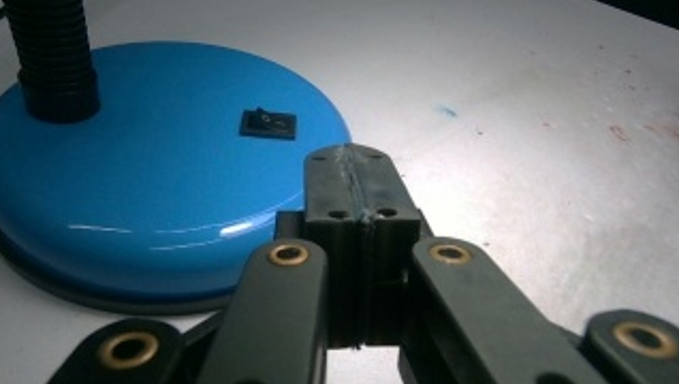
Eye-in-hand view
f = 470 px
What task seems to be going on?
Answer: The gripper may be about to press the switch on the blue lamp-like base.
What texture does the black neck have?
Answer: Ribbed, with rings around it
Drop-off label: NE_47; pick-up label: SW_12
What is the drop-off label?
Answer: The drop-off label is NE_47.
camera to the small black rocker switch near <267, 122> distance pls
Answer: 17.9 centimeters
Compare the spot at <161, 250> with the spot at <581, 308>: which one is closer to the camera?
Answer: the spot at <161, 250>
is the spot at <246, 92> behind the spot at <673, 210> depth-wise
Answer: no
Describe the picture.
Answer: A closed black robot gripper is in front of a round, glossy blue base with a black switch and a ribbed black neck, on a pale surface with a few coloured marks.
